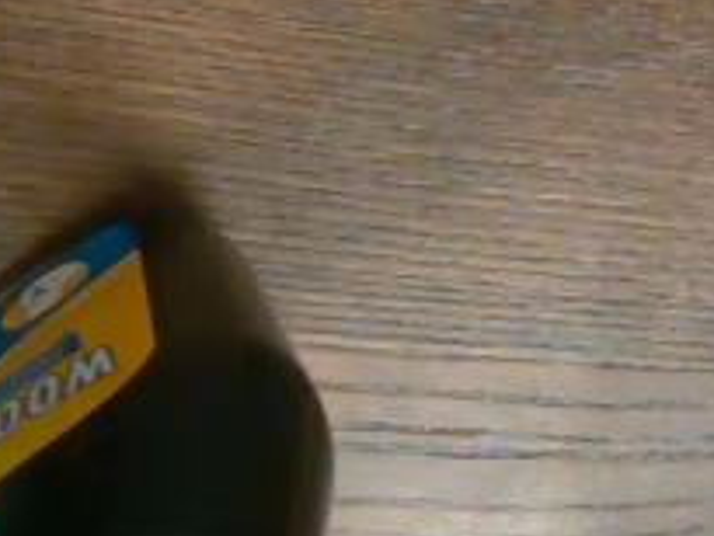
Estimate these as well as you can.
[request] Along the viewing direction, how far away is the surface at (x=8, y=165) (centimetres)? Just the number.
[reply] 16.1
[request] Estimate depth: the surface at (x=151, y=168). I need it in centimetres. Just the number.
[reply] 16.6
[request] Quick one: depth of the surface at (x=245, y=360) (centimetres)? Just the number.
[reply] 11.6
[request] The surface at (x=478, y=402) is how far from the camera (centimetres)? Just the number.
[reply] 19.1
